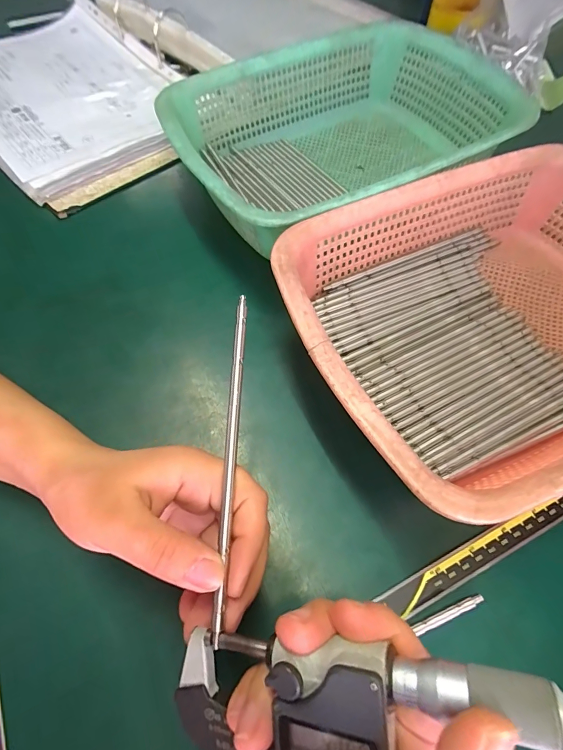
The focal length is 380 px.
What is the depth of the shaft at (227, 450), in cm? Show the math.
Edge pixels: (243, 294), (216, 650)
True size ~ 17.4 cm
Apparent size = sqrt((243 - 216)**2 + (650 - 294)**2) = 357 px
Distance from the camera = focal length * true size / apparent size = 380 * 17.4 / 357 = 18.5 cm
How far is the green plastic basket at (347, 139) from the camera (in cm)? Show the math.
Edge pixels: (200, 183), (480, 53)
True size ~ 29.9 cm
Apparent size = sqrt((480 - 200)**2 + (183 - 53)**2) = 309 px
Distance from the camera = focal length * true size / apparent size = 380 * 29.9 / 309 = 36.8 cm
